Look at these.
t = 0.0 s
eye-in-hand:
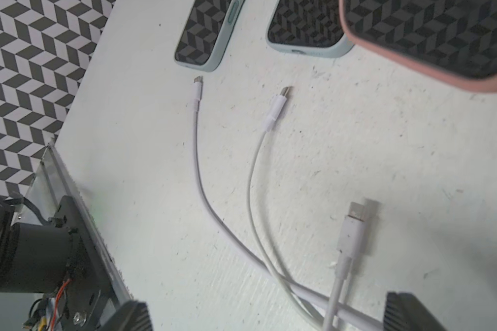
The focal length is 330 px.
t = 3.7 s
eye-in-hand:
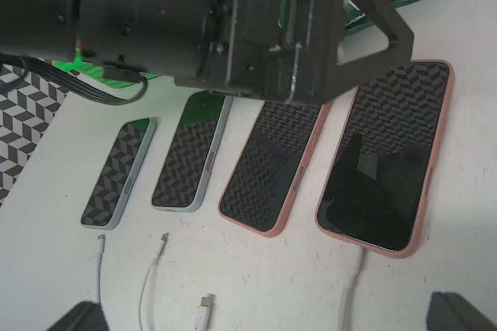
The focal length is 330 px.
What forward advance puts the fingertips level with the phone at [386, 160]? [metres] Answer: 0.136
